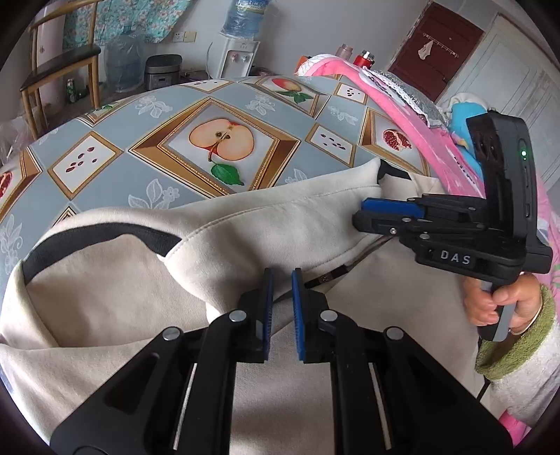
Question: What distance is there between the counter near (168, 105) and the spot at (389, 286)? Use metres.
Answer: Roughly 0.291m in a straight line.

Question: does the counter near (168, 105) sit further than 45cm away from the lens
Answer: nope

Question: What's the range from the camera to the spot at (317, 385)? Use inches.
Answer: It's roughly 3.8in from the lens.

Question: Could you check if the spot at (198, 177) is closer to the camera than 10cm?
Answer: nope

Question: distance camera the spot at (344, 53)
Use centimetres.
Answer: The depth is 75.3cm.

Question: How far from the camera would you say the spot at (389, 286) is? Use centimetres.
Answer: Looks like 14.6cm.

